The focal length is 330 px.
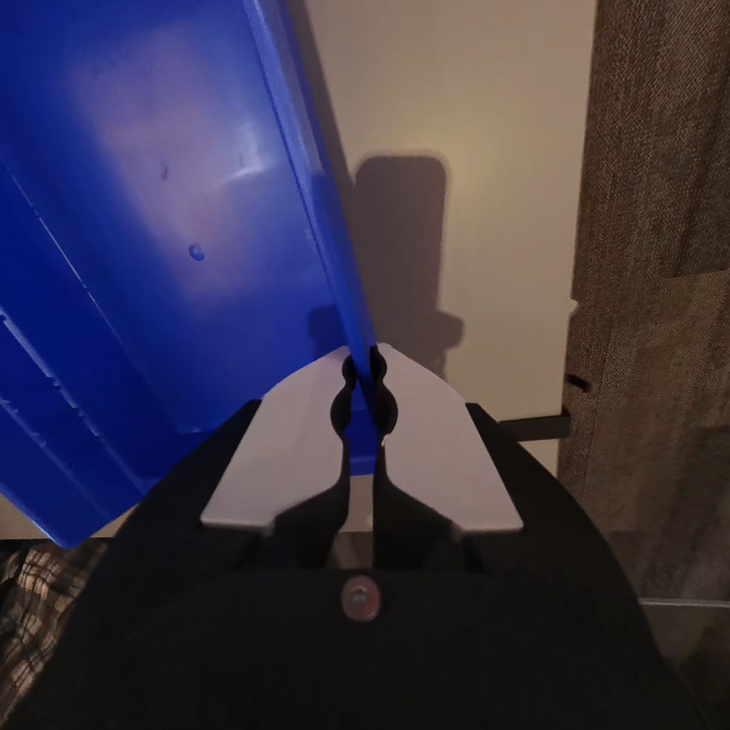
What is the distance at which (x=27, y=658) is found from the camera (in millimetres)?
370

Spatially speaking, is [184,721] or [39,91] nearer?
[184,721]

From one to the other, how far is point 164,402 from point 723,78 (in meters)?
1.138

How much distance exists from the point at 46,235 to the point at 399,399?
242 mm

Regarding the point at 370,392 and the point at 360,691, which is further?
the point at 370,392

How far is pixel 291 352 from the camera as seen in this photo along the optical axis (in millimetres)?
219

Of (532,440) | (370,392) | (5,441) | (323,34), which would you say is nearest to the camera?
(370,392)

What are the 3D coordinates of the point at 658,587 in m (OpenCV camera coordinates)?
(1.279, 0.973, 1.395)

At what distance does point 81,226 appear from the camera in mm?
196

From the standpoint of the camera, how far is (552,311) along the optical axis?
0.629 feet

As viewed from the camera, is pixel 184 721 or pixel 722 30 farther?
pixel 722 30

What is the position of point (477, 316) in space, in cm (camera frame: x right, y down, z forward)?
(6.9, -2.9, 20.0)

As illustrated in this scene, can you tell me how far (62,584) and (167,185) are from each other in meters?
0.528

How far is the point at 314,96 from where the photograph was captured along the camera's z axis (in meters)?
0.159

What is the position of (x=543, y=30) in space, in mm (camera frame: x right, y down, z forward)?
(74, -139, 140)

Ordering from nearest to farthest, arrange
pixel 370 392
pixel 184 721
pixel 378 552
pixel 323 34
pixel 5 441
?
pixel 184 721 → pixel 370 392 → pixel 323 34 → pixel 5 441 → pixel 378 552

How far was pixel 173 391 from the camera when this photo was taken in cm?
25.0

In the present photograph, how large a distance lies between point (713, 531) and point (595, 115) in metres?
1.500

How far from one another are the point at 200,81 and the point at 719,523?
186.6cm

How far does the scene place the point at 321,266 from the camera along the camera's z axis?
7.44 inches

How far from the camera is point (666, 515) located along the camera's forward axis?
1.202 meters

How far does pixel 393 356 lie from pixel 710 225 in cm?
109.3

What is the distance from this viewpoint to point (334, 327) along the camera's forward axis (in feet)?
0.673
